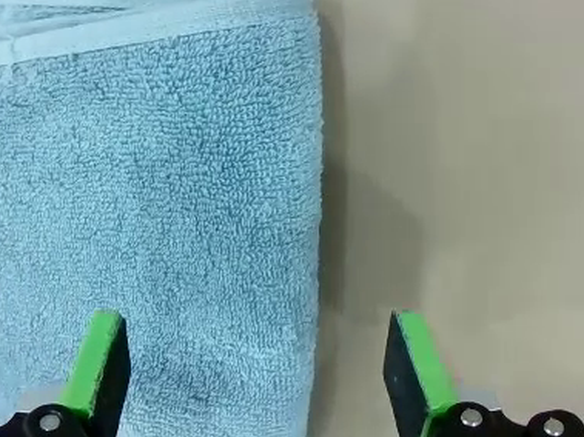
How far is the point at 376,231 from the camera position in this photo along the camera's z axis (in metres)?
0.161

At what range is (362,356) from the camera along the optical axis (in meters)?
0.175

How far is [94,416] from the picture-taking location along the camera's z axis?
0.097 meters

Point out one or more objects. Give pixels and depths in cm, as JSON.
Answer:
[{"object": "towel", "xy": [105, 196], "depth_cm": 16.5}]

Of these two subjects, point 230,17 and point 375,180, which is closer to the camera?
point 230,17

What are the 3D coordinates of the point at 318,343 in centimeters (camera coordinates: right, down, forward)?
(0.9, 4.1, 17.7)

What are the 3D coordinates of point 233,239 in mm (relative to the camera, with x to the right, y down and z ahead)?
(-16, 6, 155)

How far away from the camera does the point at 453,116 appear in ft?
0.478

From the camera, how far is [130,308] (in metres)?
0.172

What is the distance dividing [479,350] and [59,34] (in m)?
0.160

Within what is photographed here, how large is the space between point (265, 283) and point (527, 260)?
76 millimetres

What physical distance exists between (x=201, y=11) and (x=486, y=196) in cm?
9.2

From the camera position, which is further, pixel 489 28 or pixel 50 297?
pixel 50 297

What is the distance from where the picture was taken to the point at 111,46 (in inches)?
5.79

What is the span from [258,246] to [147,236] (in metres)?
0.036

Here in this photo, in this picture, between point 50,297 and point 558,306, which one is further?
point 50,297

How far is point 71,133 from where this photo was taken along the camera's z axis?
6.35 inches

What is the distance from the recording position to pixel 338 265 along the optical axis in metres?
0.167
